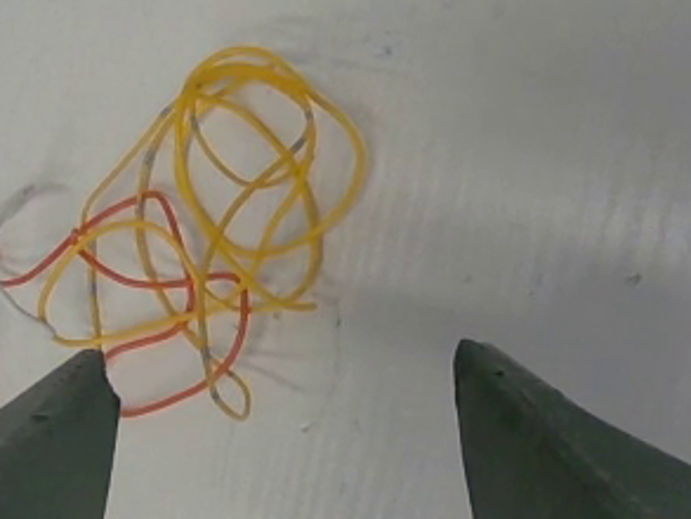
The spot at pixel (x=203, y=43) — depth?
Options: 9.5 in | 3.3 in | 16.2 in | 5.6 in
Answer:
9.5 in
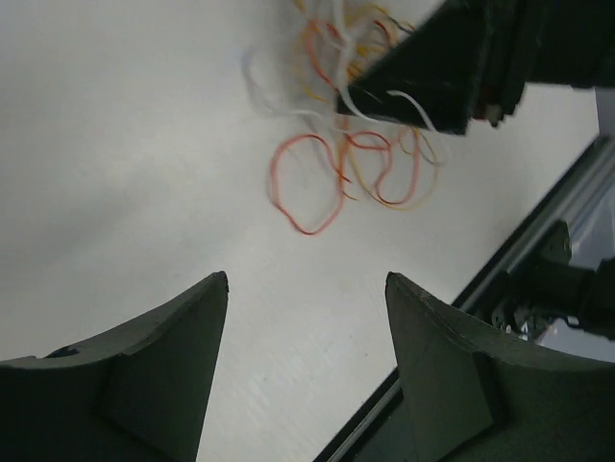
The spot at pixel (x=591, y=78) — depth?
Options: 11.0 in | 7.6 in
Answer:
7.6 in
